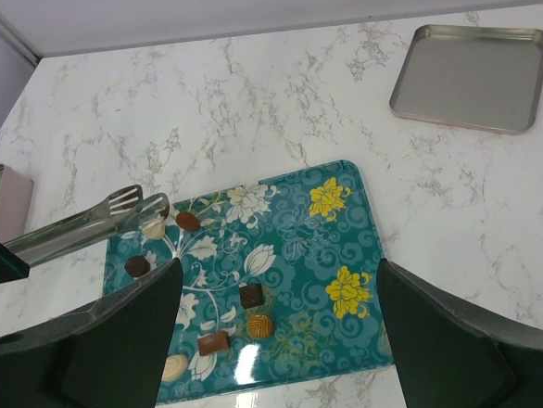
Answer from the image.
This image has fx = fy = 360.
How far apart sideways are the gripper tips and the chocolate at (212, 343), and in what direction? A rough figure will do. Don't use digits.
Left by seventy-eight millimetres

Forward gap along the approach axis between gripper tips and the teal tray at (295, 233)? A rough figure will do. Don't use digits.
Two hundred fourteen millimetres

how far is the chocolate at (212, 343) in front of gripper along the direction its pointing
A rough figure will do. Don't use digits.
Eighty-three millimetres

